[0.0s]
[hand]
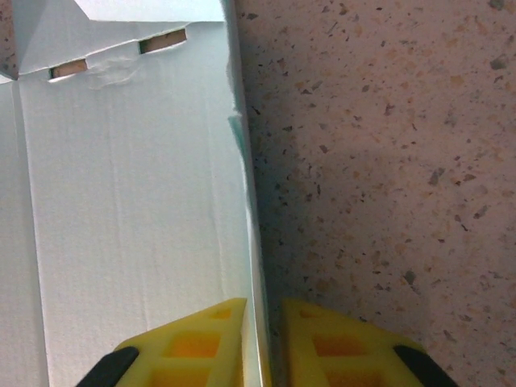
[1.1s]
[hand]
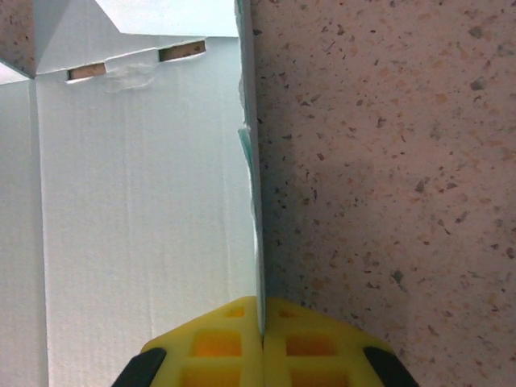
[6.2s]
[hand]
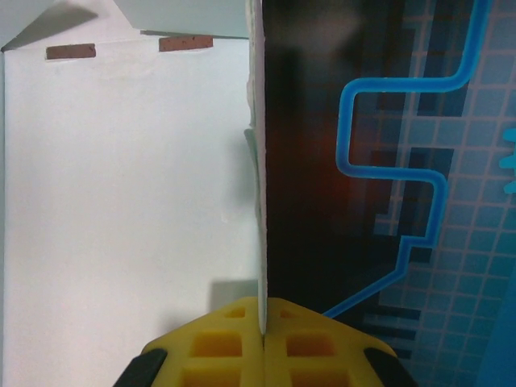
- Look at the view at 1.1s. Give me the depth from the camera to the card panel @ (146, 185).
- 13cm
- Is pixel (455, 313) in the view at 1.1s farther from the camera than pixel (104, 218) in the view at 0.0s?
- nope
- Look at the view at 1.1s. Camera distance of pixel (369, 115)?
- 11cm
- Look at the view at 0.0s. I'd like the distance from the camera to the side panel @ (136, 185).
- 12cm
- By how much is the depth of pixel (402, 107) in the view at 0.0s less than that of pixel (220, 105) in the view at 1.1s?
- 2cm
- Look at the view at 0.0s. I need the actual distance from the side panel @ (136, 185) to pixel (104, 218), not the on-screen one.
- 2cm
